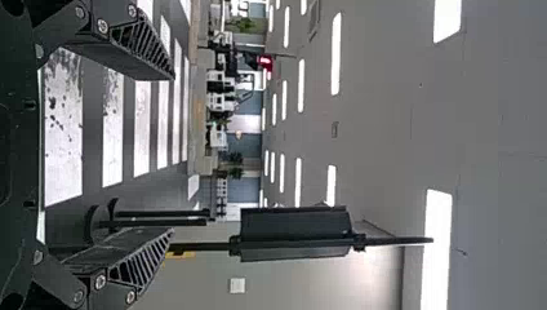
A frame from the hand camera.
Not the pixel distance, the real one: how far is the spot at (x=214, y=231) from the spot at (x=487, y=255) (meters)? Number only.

2.01

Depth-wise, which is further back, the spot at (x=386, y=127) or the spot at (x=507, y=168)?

spot at (x=386, y=127)

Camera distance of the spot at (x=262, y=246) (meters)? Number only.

1.59

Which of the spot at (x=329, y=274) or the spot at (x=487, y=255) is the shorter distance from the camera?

spot at (x=487, y=255)

